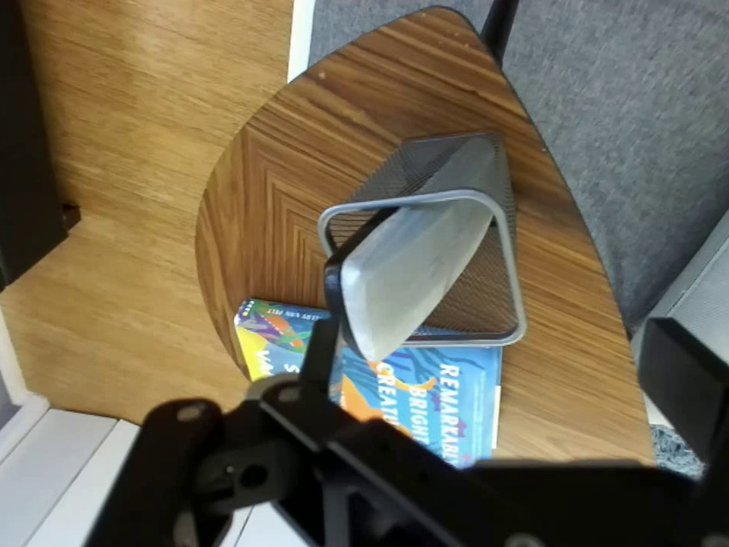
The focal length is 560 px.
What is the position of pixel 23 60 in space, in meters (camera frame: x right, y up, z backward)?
(-0.820, 0.515, -1.388)

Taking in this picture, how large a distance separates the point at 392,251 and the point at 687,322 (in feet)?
2.265

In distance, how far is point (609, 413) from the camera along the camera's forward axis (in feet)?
1.495

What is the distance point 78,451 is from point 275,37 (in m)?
1.928

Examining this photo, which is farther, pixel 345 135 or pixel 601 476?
pixel 345 135

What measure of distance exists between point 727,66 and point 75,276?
6.377ft

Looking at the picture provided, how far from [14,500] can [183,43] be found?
6.272 feet

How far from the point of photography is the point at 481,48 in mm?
311

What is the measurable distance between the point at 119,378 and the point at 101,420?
1.026 feet

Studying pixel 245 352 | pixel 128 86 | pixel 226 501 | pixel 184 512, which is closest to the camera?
pixel 184 512

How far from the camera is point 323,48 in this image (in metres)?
0.859

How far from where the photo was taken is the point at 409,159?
32.3 cm

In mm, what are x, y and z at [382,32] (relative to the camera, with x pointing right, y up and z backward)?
(11, 140, -324)

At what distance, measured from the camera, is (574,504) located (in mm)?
85

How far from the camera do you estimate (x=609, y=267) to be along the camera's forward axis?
928 millimetres

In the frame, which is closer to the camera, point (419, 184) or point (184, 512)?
point (184, 512)

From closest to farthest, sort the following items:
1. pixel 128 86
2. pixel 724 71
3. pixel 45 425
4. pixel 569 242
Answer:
pixel 569 242 < pixel 724 71 < pixel 128 86 < pixel 45 425

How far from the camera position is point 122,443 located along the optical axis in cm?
237.0

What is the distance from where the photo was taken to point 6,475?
7.527 ft

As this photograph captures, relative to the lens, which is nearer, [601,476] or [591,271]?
[601,476]

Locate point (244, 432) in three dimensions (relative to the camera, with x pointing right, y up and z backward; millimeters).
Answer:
(-24, -32, -112)

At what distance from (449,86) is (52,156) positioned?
164.2 centimetres

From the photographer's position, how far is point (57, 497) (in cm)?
221.1
